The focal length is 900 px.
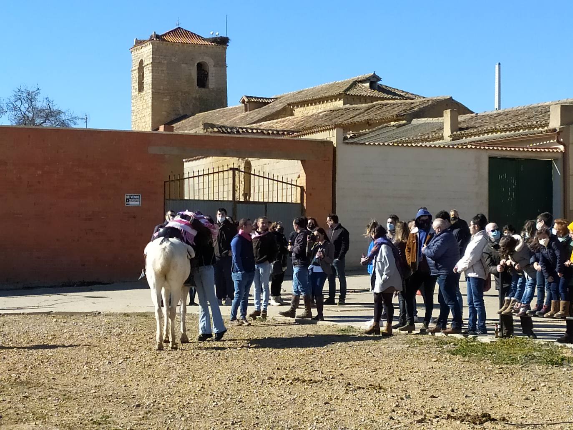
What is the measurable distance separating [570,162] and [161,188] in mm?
12010

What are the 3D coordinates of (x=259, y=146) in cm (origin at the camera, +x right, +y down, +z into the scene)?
(-72, -180, 2353)

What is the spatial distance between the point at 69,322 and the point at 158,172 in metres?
8.63

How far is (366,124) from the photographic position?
126 feet

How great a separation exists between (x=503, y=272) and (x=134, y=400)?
5548 mm

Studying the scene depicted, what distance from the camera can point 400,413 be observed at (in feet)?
24.3

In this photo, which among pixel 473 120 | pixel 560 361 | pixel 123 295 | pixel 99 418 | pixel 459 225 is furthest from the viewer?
pixel 473 120

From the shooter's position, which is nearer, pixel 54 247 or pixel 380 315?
pixel 380 315

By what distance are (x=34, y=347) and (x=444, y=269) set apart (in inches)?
214

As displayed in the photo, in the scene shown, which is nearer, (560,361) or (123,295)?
(560,361)

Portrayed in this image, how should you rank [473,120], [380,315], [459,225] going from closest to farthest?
[380,315], [459,225], [473,120]

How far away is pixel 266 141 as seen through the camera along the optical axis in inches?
926

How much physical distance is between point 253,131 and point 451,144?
7749 millimetres

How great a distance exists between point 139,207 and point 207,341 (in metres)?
10.8

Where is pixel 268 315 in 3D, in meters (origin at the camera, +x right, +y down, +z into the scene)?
(-0.30, 1.68, 14.93)

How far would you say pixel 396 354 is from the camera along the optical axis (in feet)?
34.2

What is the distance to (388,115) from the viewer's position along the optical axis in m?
38.6

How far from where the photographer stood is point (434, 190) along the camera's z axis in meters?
25.2

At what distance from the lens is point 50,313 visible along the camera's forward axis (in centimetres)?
1561

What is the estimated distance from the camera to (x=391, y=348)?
10.9 m

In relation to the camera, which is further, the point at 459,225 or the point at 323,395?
the point at 459,225

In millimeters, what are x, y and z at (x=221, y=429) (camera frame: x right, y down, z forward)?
(-506, 1676, 6988)

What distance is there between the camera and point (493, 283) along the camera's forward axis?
20359 millimetres
